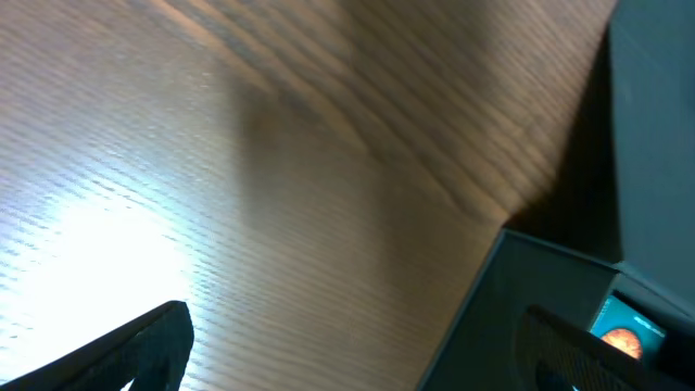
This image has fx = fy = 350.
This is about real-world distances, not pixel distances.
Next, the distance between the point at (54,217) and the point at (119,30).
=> ~9.3cm
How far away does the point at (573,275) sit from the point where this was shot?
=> I'd estimate 18.6cm.
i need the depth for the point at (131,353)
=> Maybe 7.1cm.
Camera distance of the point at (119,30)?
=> Estimated at 16.0cm.
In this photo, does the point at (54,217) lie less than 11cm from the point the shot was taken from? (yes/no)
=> No
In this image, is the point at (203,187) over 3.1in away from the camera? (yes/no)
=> Yes
